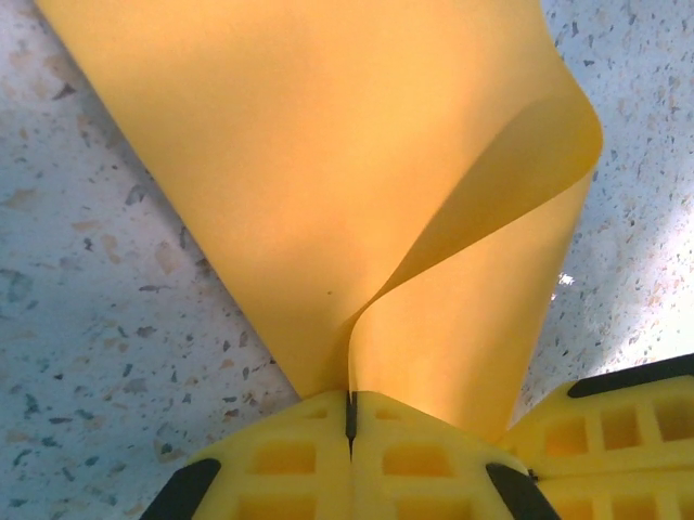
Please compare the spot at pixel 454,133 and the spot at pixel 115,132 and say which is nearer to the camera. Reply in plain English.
the spot at pixel 115,132

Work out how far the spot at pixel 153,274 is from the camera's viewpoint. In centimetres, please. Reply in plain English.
Approximately 7.1 cm.

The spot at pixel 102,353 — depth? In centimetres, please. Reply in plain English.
Around 7.0 cm.

